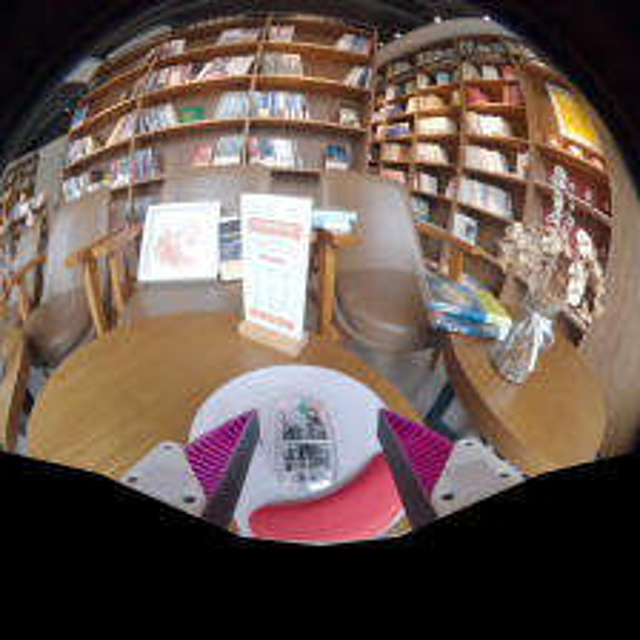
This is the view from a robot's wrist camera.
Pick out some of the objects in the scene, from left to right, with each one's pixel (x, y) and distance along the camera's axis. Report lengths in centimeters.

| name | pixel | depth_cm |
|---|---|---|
| white framed picture | [181, 241] | 75.4 |
| brown leather chair | [224, 184] | 80.9 |
| wooden sign stand | [250, 330] | 38.9 |
| white menu sign | [275, 230] | 29.9 |
| transparent computer mouse | [304, 432] | 23.1 |
| red wrist rest | [361, 510] | 17.0 |
| brown leather chair | [378, 287] | 87.0 |
| blue book | [450, 298] | 49.6 |

